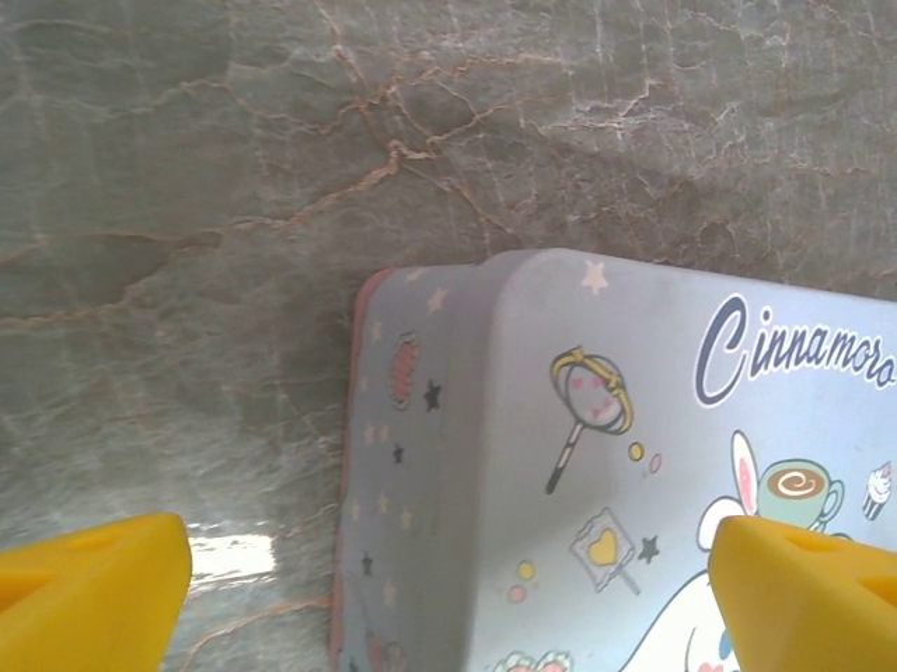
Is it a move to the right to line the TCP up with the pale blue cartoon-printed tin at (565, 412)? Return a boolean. True
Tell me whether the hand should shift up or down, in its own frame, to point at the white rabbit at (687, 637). Down
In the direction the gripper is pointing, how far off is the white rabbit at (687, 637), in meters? Approximately 0.008 m
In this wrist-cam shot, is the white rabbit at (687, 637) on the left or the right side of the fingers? Right
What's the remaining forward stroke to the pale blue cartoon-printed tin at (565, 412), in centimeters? Approximately 0.8 cm
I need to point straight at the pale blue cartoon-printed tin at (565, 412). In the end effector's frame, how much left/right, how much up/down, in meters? 0.019 m right, then 0.021 m up
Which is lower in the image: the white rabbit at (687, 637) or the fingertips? The white rabbit at (687, 637)
